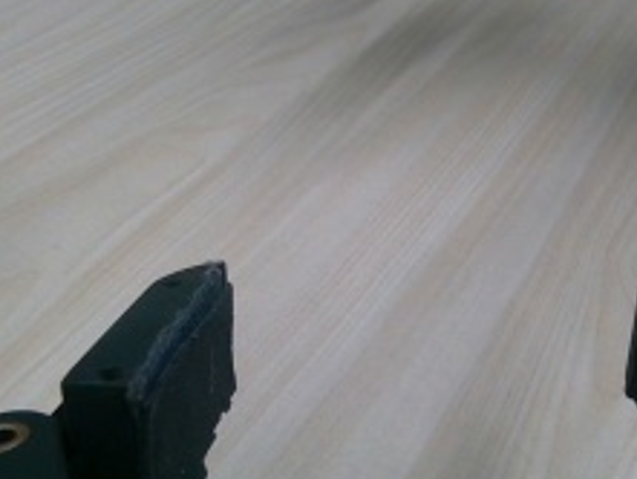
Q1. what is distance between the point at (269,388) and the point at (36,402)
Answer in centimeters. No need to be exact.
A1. 6 centimeters

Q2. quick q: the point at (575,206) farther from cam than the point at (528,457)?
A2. Yep

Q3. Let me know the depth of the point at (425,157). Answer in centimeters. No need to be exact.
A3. 24 centimeters

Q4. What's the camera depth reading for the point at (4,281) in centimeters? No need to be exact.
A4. 20 centimeters

